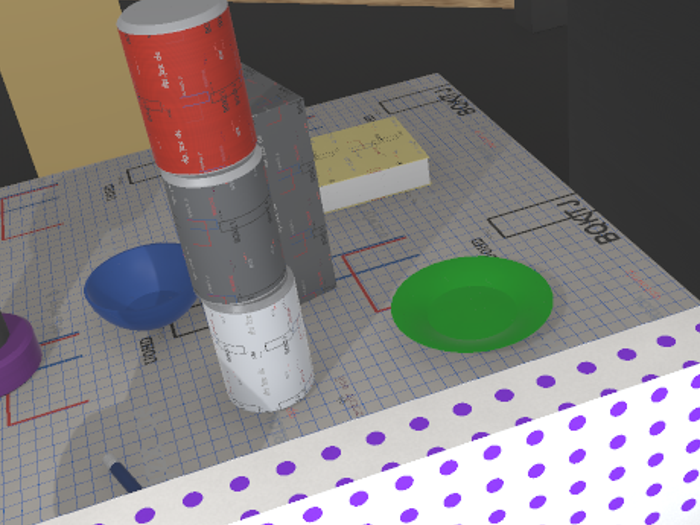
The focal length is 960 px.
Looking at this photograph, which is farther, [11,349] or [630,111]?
[630,111]

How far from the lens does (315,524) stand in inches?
8.97

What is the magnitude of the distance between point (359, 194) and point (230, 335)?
34.4cm

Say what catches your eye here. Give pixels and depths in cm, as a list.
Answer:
- plate (472, 305): 85.9 cm
- bowl (142, 286): 94.8 cm
- can (264, 349): 74.2 cm
- book (367, 163): 104.6 cm

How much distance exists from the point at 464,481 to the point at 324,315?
0.65 metres

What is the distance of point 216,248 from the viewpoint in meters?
0.69

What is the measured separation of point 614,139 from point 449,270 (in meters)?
0.53

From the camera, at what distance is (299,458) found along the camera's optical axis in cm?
23.3

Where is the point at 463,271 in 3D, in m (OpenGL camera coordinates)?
(0.105, -0.008, -0.892)

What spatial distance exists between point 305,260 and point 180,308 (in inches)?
4.78

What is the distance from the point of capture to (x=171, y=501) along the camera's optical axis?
22.7 cm

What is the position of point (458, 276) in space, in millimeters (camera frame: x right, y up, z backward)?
(101, -13, -889)

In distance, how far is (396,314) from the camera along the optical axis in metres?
0.84

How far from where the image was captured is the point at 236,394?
0.78m

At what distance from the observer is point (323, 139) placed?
43.72 inches

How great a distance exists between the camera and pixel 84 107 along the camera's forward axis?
236.0cm
